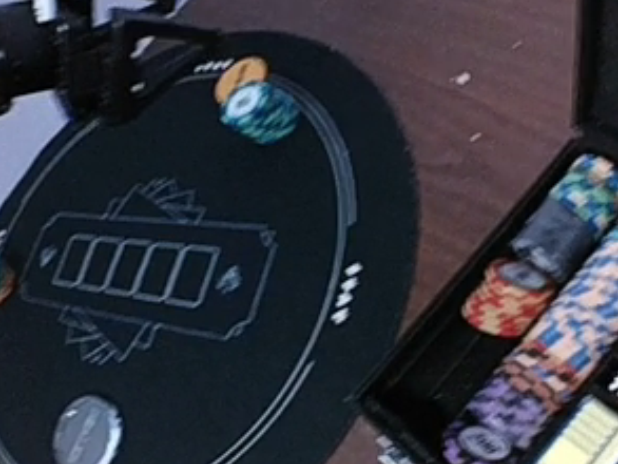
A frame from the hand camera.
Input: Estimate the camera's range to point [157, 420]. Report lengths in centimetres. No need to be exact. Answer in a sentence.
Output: In this image, the depth of point [157, 420] is roughly 49 cm.
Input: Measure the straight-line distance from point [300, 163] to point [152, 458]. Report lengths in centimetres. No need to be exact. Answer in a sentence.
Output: The Euclidean distance from point [300, 163] to point [152, 458] measures 24 cm.
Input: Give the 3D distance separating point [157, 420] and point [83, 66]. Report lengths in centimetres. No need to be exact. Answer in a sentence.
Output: A string stretched from point [157, 420] to point [83, 66] would measure 25 cm.
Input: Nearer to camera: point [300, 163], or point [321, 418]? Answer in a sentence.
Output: Comparing point [300, 163] with point [321, 418], the nearer to the camera is point [321, 418].
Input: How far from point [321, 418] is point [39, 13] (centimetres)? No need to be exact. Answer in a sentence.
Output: Between point [39, 13] and point [321, 418], the distance is 29 cm.
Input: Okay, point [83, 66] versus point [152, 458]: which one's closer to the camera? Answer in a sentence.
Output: Measured from the camera, the closer of point [83, 66] and point [152, 458] is point [83, 66].
